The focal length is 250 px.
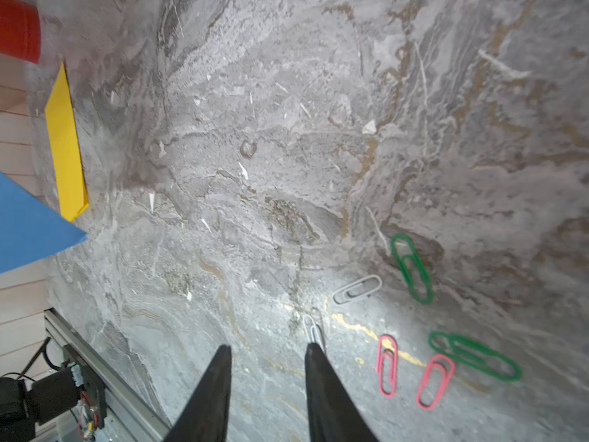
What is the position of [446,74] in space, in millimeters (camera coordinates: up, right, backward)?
(53, 58, -101)

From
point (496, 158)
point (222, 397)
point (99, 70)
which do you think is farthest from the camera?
point (99, 70)

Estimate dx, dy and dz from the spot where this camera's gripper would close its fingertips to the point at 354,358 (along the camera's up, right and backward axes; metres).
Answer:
(-0.017, 0.039, -0.037)

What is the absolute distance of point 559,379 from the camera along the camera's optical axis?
0.09 m

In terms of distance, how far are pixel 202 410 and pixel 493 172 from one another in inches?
4.68

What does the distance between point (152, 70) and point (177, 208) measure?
119 millimetres

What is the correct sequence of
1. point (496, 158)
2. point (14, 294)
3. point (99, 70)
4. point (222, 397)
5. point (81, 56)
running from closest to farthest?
point (222, 397) → point (496, 158) → point (99, 70) → point (81, 56) → point (14, 294)

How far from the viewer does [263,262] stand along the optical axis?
15.9 centimetres

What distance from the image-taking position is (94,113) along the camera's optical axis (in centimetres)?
29.2

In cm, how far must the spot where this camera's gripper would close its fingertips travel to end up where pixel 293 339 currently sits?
5.9

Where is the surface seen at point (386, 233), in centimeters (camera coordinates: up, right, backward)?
(-0.5, 4.1, -11.8)

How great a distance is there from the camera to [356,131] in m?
0.12

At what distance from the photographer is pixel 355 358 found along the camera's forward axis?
13.2 centimetres

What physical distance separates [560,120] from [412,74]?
0.161 ft

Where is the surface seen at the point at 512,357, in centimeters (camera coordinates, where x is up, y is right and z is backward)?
(-4.6, 7.9, -9.9)

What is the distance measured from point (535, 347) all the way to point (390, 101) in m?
0.10

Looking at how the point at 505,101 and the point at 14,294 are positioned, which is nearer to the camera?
the point at 505,101

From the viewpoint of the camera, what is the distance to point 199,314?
0.667ft

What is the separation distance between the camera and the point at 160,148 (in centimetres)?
21.5

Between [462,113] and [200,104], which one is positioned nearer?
[462,113]

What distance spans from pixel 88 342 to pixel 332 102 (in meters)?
0.52

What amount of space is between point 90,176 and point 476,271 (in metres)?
0.42

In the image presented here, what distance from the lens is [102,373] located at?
0.35 m

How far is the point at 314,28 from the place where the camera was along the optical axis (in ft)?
0.42

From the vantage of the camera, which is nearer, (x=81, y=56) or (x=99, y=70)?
(x=99, y=70)

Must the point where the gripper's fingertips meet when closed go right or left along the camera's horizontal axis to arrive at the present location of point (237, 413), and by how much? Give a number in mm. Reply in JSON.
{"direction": "left", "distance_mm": 36}

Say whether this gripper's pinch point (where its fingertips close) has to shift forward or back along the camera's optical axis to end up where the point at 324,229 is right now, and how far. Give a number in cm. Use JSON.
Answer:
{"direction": "forward", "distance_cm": 3.9}
